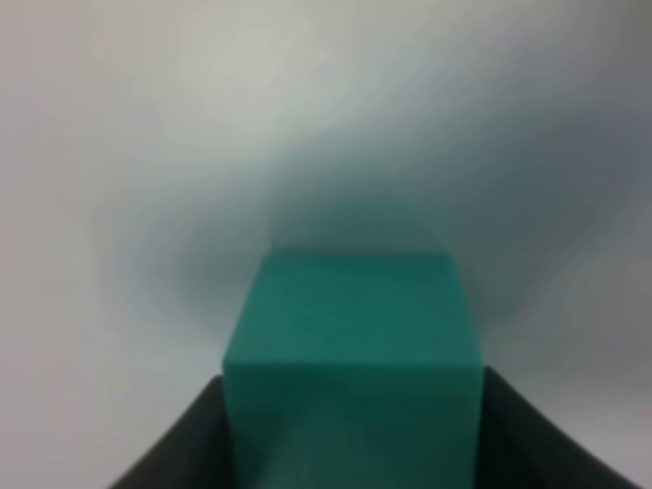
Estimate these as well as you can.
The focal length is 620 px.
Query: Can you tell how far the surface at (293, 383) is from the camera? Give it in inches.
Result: 4.1 in.
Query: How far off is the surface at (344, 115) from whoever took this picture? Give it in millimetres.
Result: 121 mm.
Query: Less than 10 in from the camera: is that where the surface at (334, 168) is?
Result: Yes.
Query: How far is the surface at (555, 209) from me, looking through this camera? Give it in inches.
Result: 4.9 in.
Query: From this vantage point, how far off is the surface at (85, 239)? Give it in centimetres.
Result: 13.8 cm.
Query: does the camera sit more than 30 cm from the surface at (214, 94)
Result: No.
